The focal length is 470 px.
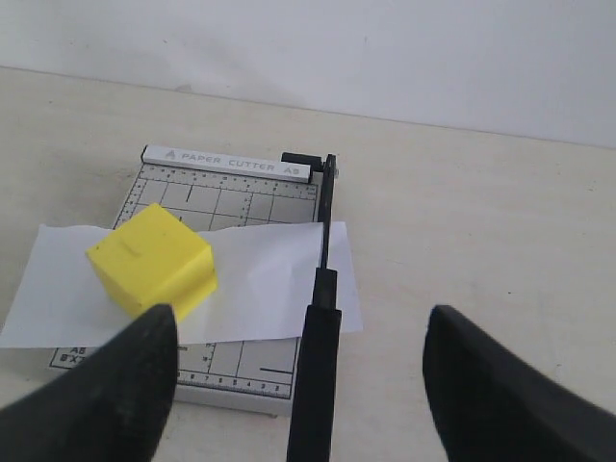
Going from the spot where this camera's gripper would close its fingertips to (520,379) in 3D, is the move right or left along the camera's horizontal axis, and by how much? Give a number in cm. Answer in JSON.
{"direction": "right", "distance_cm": 3.8}

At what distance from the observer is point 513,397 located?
79 millimetres

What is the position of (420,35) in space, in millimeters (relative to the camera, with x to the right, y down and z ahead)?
(120, -173, 489)

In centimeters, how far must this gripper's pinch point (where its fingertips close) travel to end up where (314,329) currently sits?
13.7

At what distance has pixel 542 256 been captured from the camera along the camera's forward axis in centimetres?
46.5

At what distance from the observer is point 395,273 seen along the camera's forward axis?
44.5 centimetres

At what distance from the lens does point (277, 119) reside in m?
0.572

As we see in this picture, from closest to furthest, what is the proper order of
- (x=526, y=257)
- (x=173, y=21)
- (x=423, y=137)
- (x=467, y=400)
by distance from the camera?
(x=467, y=400) → (x=526, y=257) → (x=173, y=21) → (x=423, y=137)

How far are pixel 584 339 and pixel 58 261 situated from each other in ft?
1.467

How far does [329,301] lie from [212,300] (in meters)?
0.133

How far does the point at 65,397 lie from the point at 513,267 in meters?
0.449

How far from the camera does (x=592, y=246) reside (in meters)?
0.475

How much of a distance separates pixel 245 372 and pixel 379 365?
0.114 metres

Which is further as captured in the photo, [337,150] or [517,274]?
[337,150]

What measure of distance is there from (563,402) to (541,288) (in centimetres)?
40.9

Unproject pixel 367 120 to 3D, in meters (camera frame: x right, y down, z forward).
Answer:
(0.078, -0.102, 0.579)

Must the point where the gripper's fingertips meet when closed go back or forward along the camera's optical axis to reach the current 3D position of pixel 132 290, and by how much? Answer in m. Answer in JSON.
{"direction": "forward", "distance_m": 0.191}

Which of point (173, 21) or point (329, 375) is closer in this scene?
point (329, 375)

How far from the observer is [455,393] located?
101 millimetres

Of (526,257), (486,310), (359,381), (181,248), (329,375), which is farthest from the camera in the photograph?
(526,257)

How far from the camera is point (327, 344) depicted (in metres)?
0.247

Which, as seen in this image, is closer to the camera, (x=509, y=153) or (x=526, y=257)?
(x=526, y=257)

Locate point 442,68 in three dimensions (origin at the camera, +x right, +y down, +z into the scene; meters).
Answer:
(0.150, -0.146, 0.516)

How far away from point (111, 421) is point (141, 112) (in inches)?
21.00

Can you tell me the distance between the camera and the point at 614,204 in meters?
0.512

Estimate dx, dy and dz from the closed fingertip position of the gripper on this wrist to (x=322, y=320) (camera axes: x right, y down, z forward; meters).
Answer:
(0.011, 0.028, 0.137)

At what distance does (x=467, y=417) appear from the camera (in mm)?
95
